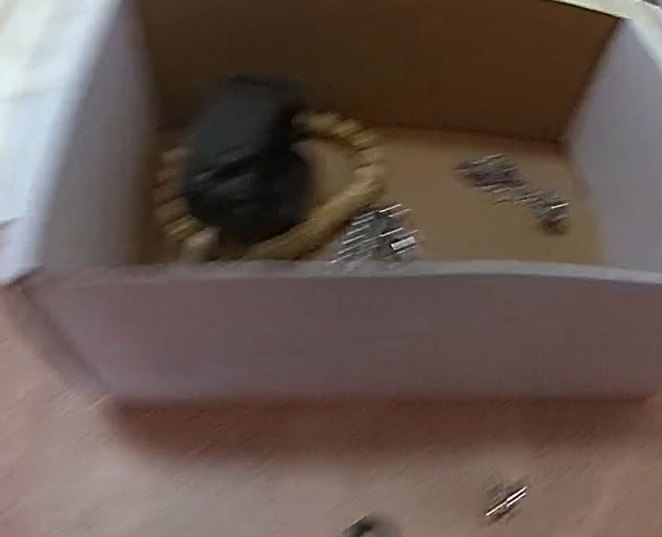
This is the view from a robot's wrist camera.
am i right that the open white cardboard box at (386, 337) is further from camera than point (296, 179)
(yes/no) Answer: No.
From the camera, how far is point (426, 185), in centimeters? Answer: 21.3 cm.
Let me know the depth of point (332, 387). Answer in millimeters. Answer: 155 mm.
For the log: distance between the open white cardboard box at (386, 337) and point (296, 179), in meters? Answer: 0.084 m.
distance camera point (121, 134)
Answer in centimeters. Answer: 17.2 cm.
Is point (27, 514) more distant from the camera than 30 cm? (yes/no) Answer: No.
